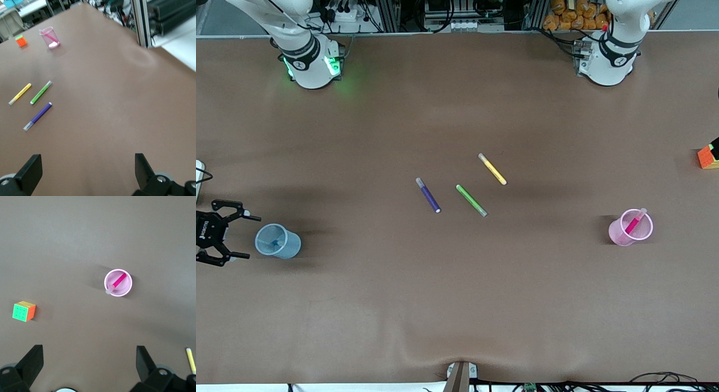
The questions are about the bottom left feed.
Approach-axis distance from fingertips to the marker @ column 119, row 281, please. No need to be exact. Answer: approximately 16 inches
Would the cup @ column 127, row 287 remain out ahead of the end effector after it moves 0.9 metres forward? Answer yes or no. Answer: no
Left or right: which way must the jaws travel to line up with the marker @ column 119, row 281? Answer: right
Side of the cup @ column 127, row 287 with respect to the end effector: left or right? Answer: right
